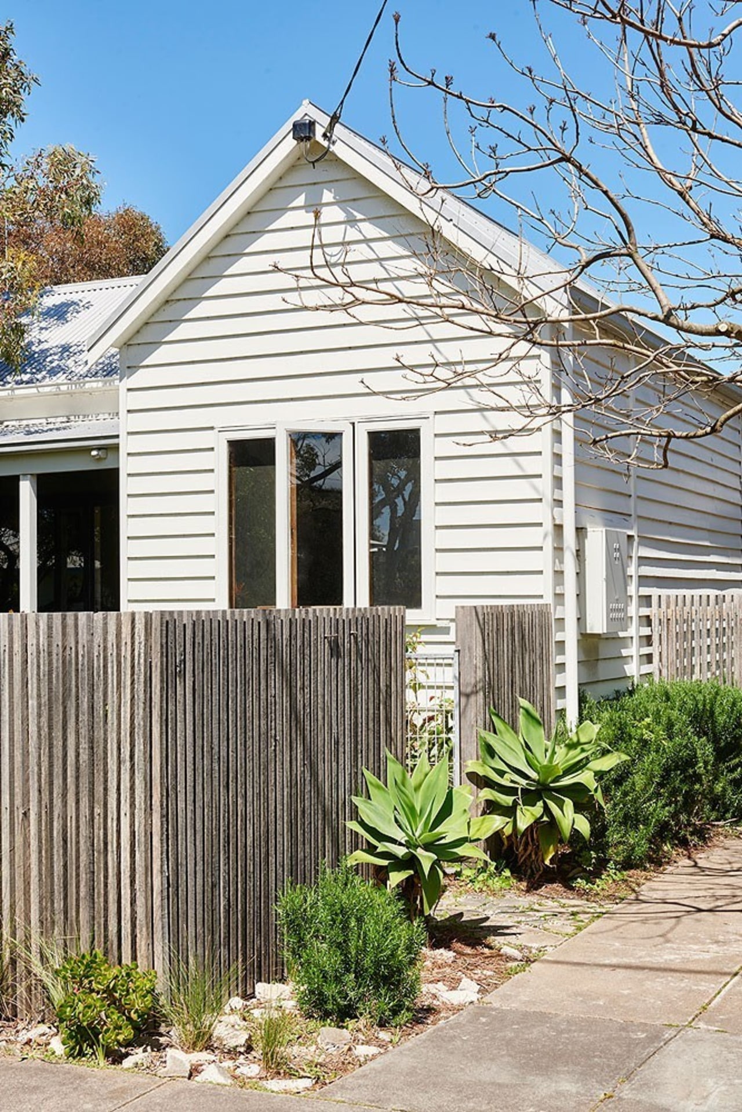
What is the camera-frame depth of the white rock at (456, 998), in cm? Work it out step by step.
Edge pixels: (438, 997), (479, 997)
Real size across the view ≈ 19.0 cm
Apparent size = 479 − 438 = 41 px
Focal length ≈ 1270 px
Distance from the camera = focal length × real size / apparent size = 1270 × 19.0 / 41 = 588.5 cm
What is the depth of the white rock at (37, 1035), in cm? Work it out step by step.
Edge pixels: (17, 1040), (57, 1035)
Real size across the view ≈ 16.9 cm
Apparent size = √((57 − 17)² + (1040 − 1035)²) = 40 px
Distance from the camera = focal length × real size / apparent size = 1270 × 16.9 / 40 = 536.6 cm
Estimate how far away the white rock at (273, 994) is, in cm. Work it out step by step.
Edge pixels: (254, 993), (291, 994)
Real size across the view ≈ 17.1 cm
Apparent size = √((291 − 254)² + (994 − 993)²) = 37 px
Distance from the camera = focal length × real size / apparent size = 1270 × 17.1 / 37 = 586.9 cm
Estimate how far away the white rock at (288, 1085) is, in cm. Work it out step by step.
Edge pixels: (262, 1085), (314, 1083)
Real size across the view ≈ 19.8 cm
Apparent size = √((314 − 262)² + (1085 − 1083)²) = 52 px
Distance from the camera = focal length × real size / apparent size = 1270 × 19.8 / 52 = 483.6 cm
